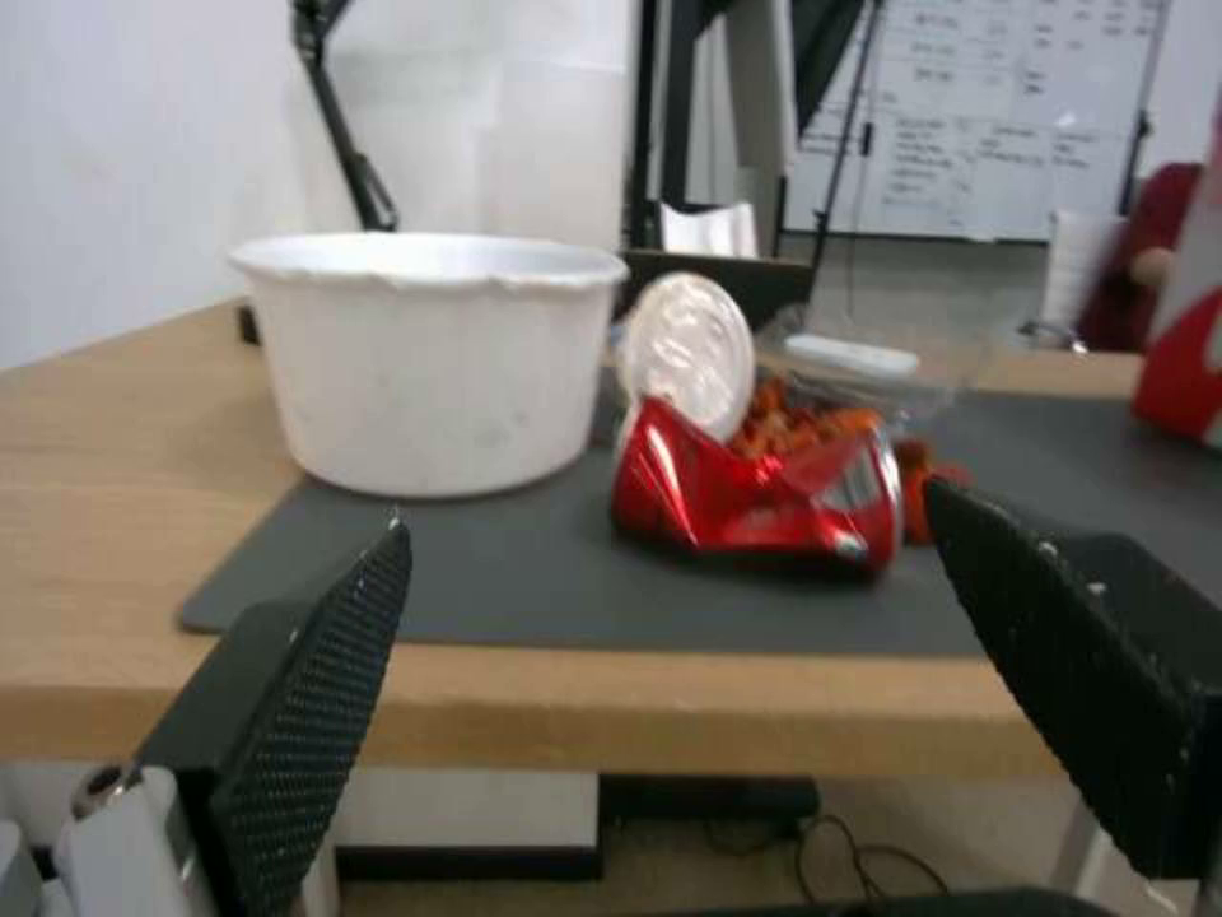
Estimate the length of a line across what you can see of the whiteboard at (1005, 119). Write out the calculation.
Real size: about 111.7 cm
Edge pixels: (856, 119), (1134, 119)
Apparent size = 1134 - 856 = 278 px
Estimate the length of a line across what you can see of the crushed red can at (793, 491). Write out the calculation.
Real size: about 12.3 cm
Edge pixels: (618, 464), (900, 508)
Apparent size = sqrt((900 - 618)^2 + (508 - 464)^2) = 285 px
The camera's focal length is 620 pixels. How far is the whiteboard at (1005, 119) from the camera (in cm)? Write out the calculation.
Distance = focal length * real size / apparent size = 620 * 111.7 / 278 = 249.1 cm
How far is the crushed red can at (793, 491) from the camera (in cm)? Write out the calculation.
Distance = focal length * real size / apparent size = 620 * 12.3 / 285 = 26.8 cm
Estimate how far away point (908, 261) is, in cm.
269.8
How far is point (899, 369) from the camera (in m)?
0.540
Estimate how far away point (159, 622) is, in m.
0.242
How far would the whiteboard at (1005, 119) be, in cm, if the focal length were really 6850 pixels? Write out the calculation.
Distance = focal length * real size / apparent size = 6850 * 111.7 / 278 = 2752.3 cm
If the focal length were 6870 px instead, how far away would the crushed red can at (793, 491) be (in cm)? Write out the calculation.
Distance = focal length * real size / apparent size = 6870 * 12.3 / 285 = 296.5 cm
